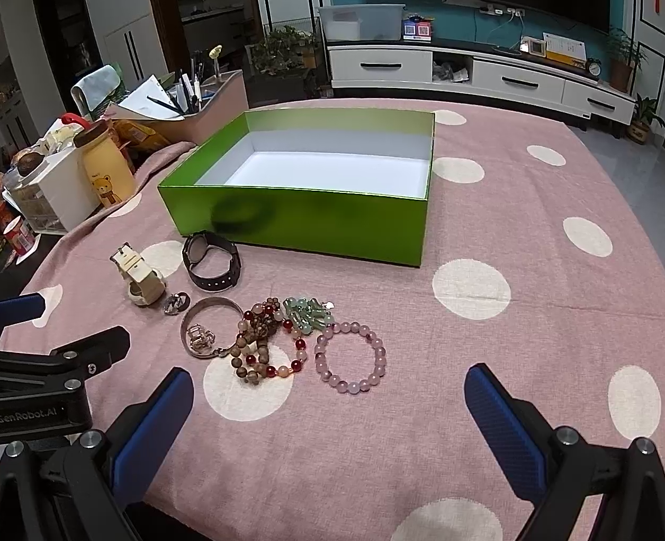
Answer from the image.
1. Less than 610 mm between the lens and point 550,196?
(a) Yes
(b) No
(a) Yes
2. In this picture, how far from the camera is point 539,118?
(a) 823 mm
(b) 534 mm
(b) 534 mm
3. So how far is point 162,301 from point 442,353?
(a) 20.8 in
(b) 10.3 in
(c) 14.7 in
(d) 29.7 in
(b) 10.3 in
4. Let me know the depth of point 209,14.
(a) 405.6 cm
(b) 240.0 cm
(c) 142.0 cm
(b) 240.0 cm
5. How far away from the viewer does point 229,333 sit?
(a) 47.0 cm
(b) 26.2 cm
(b) 26.2 cm
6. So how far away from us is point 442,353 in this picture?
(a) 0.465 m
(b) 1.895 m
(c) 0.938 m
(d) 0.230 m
(d) 0.230 m
